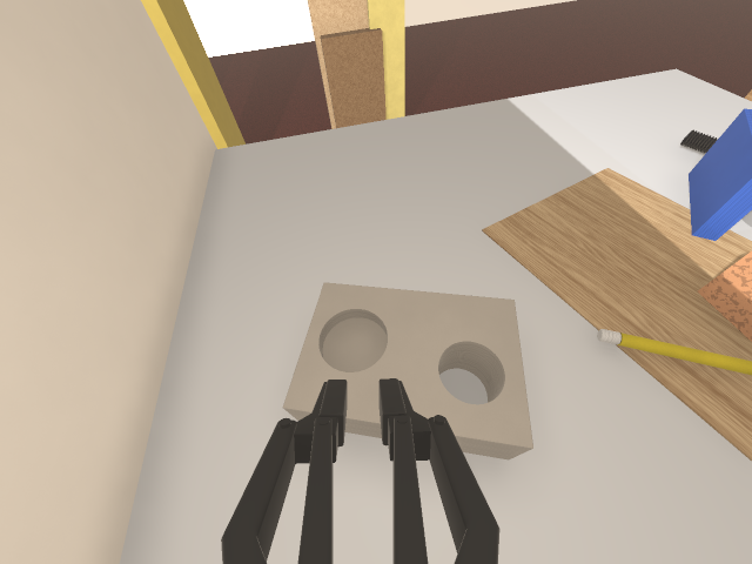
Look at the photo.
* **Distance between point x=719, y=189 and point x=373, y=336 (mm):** 375 mm
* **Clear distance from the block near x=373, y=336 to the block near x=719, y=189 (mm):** 245 mm
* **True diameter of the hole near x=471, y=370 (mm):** 42 mm
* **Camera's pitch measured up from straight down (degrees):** 37°
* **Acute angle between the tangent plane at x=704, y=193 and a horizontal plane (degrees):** 90°
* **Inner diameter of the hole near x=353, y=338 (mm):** 50 mm
